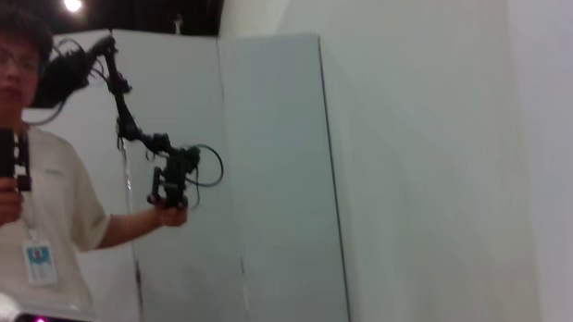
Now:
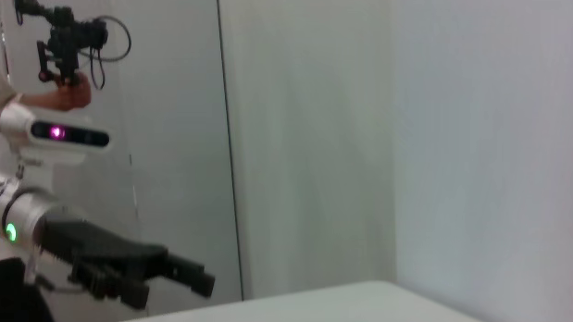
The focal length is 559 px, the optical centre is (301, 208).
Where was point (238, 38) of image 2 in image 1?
[346, 143]
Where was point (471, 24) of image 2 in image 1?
out of view
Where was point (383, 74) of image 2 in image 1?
[513, 175]
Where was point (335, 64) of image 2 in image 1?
[453, 165]
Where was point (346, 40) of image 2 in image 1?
[464, 139]
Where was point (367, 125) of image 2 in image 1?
[498, 233]
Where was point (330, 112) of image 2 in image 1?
[450, 217]
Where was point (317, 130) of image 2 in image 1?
[436, 237]
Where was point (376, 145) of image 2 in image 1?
[511, 257]
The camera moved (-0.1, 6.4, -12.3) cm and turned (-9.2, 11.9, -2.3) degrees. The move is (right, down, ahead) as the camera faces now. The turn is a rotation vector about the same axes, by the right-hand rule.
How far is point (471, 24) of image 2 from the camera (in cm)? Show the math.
Match in image 1: out of view, so can't triangulate
Estimated depth: about 71.1 cm
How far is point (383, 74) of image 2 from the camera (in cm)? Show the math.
Match in image 1: (513, 175)
Lens distortion: small
Corrected for the turn = (513, 175) rotated by (9.2, -11.9, 2.3) degrees = (394, 93)
Parallax in y = 93 - 74 = 19 px
Pixels from centre = 93 - 208 = -115 px
Depth = (focal length * move down - pixels from centre * move ahead) / parallax = (559 * 6.4 - (-115) * (-12.3)) / 19 = (3577.6 - 1414.5) / 19 = 2163.1 / 19 = 113.8 cm
